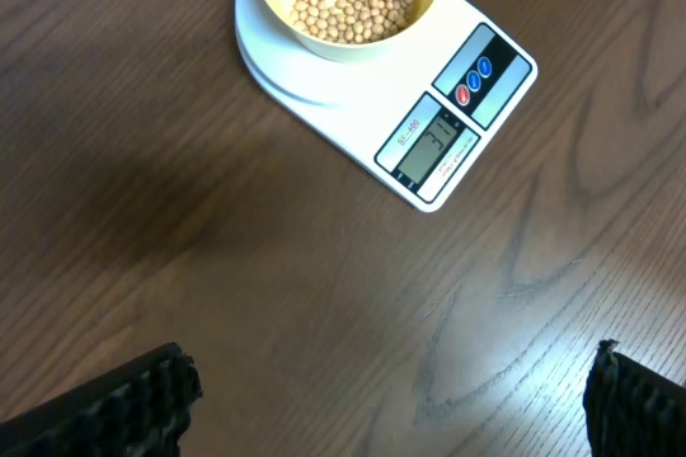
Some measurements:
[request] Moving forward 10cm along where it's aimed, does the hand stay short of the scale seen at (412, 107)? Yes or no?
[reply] Yes.
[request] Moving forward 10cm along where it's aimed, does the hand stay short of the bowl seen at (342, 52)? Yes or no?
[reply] Yes.
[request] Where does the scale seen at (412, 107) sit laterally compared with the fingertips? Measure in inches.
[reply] Right by 0.5in.
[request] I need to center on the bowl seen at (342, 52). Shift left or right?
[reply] Left.
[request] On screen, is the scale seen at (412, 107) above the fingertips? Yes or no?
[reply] Yes.
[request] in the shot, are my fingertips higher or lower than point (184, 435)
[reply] Higher.
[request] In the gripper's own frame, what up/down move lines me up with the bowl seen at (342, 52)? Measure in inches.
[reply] Up by 2.3in.
